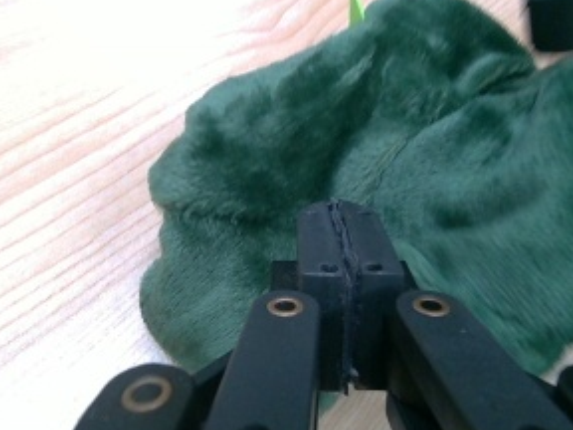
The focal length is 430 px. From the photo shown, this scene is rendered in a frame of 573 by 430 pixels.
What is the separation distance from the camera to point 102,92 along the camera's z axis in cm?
19.8

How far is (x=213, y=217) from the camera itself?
0.118 m

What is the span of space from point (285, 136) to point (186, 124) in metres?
0.031

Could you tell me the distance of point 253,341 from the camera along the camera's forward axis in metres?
0.064

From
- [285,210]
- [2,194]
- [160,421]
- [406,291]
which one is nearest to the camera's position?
[160,421]

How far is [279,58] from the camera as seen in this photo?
22.4 cm

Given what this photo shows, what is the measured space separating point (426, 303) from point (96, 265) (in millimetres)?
129

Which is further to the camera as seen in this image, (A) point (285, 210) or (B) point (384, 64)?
(B) point (384, 64)

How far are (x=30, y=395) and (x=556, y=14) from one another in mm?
196

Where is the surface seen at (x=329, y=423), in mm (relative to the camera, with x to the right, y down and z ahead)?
(15, 71, 148)

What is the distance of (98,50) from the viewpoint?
8.25 inches

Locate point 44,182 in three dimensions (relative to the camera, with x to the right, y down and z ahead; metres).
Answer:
(-0.097, -0.013, 0.173)

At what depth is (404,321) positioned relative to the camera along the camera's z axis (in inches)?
2.64

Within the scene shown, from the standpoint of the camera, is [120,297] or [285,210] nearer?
[285,210]

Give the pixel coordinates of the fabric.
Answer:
(424, 164)

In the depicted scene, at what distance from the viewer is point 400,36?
0.514 feet

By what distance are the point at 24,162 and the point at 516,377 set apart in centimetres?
18.7

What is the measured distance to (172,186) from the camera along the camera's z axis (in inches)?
4.86
